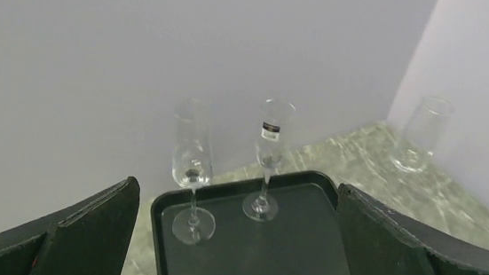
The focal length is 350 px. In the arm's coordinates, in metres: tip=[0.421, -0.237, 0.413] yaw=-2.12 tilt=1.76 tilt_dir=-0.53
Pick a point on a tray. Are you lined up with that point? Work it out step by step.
Tray: pixel (256, 266)
Going straight down, the gripper lands: below the picture
Error right in the picture ≈ 0.051 m
Error up in the picture ≈ 0.204 m
Picture right, in the arm's axes = (cos(yaw), sin(yaw)) = (cos(-2.12), sin(-2.12)) = (-0.522, -0.853)
Picture up, in the arm's axes = (-sin(yaw), cos(yaw)) = (0.853, -0.522)
Move = error right × picture right + error up × picture up = 0.051 × (-0.522, -0.853) + 0.204 × (0.853, -0.522) = (0.147, -0.150) m
New position = tip + move = (0.421, -0.237) + (0.147, -0.150) = (0.568, -0.387) m
Distance to move = √(0.147² + (-0.150)²) = 0.210 m
Lined up (within 0.02 m)? 0.210 ≥ 0.02, so no
